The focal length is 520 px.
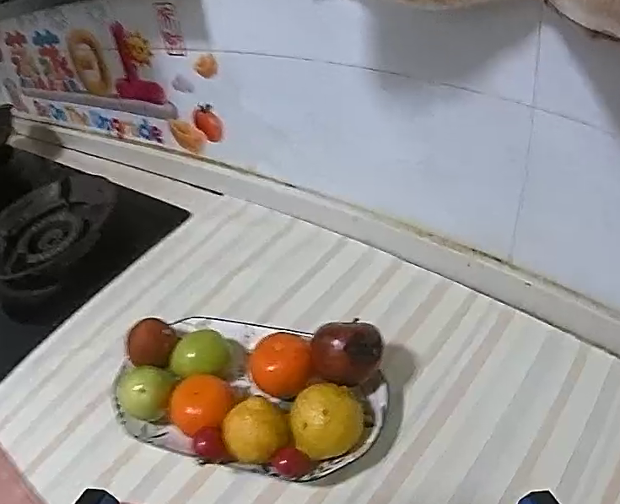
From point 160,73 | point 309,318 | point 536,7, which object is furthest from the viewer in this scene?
point 160,73

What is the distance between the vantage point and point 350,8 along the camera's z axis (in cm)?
47.9

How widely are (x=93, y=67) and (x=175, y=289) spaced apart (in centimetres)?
47.5

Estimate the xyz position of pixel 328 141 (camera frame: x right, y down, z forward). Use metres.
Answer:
(0.022, -0.133, 0.614)

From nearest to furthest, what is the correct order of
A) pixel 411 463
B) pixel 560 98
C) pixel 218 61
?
pixel 560 98, pixel 411 463, pixel 218 61

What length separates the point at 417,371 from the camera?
0.507 metres

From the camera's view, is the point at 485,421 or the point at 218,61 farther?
the point at 218,61

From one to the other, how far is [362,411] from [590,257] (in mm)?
275

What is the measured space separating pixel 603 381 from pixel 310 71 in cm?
45.5

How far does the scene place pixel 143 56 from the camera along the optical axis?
726 mm

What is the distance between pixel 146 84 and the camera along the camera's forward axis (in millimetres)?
768

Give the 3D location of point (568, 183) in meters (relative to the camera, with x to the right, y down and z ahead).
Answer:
(0.237, -0.072, 0.442)

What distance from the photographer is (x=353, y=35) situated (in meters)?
0.498

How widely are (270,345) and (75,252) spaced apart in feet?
1.229

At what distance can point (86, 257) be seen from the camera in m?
0.722

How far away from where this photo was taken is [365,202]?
639mm

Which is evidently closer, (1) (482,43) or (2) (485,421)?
(1) (482,43)

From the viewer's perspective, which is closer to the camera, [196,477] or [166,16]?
[196,477]

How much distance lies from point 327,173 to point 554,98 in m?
0.310

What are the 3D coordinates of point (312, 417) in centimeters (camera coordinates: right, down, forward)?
(0.2, 13.3, 40.7)

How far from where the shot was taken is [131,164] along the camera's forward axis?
3.015ft

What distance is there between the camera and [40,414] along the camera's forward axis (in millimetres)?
521

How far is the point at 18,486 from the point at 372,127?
54.3 cm
